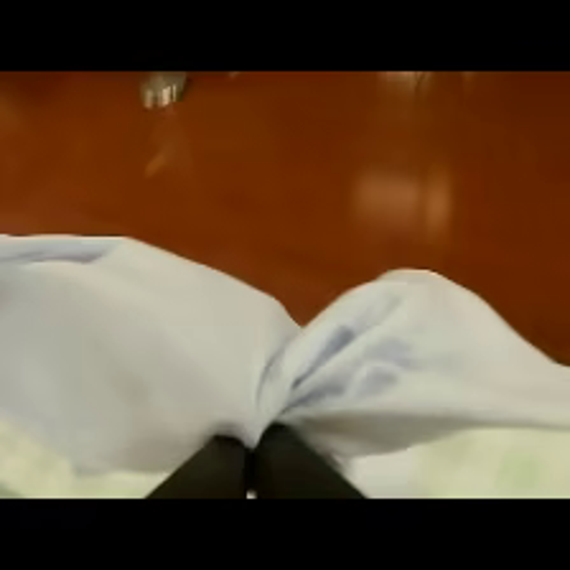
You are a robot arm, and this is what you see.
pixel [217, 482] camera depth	14 centimeters.
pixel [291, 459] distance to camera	16 centimeters.
